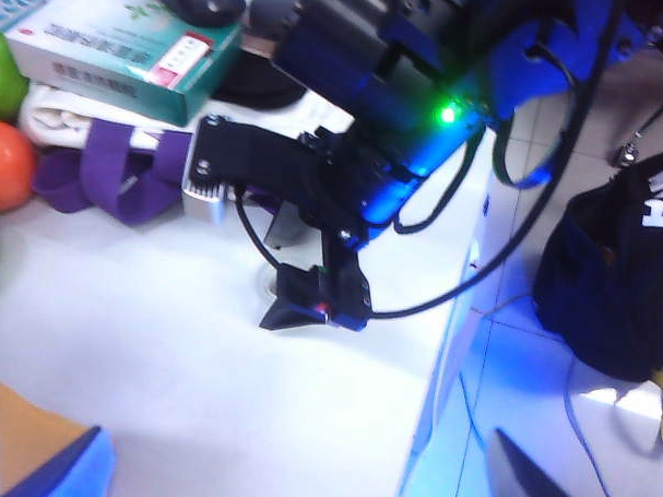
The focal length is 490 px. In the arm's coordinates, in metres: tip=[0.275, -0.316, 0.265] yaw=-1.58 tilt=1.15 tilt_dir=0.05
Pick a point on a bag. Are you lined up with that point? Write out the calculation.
Bag: at (18, 433)
Going straight down, the gripper lands: below the image
Error right in the image ≈ -0.228 m
Error up in the image ≈ 0.060 m
Image right, in the arm's axes = (cos(yaw), sin(yaw)) = (cos(-1.58), sin(-1.58)) = (-0.009, -1.000)
Image up, in the arm's axes = (-sin(yaw), cos(yaw)) = (1.000, -0.009)
Move = error right × image right + error up × image up = -0.228 × (-0.009, -1.000) + 0.060 × (1.000, -0.009) = (0.062, 0.227) m
New position = tip + move = (0.275, -0.316) + (0.062, 0.227) = (0.337, -0.089) m
Distance to move = √(0.062² + 0.227²) = 0.235 m
Lined up (within 0.02 m)? 0.235 ≥ 0.02, so no
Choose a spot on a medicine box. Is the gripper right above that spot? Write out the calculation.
Medicine box: at (121, 44)
Going straight down, the gripper lands: below the image
Error right in the image ≈ -0.183 m
Error up in the image ≈ 0.323 m
Image right, in the arm's axes = (cos(yaw), sin(yaw)) = (cos(-1.58), sin(-1.58)) = (-0.009, -1.000)
Image up, in the arm's axes = (-sin(yaw), cos(yaw)) = (1.000, -0.009)
Move = error right × image right + error up × image up = -0.183 × (-0.009, -1.000) + 0.323 × (1.000, -0.009) = (0.325, 0.180) m
New position = tip + move = (0.275, -0.316) + (0.325, 0.180) = (0.600, -0.136) m
Distance to move = √(0.325² + 0.180²) = 0.372 m
Lined up (within 0.02 m)? 0.372 ≥ 0.02, so no
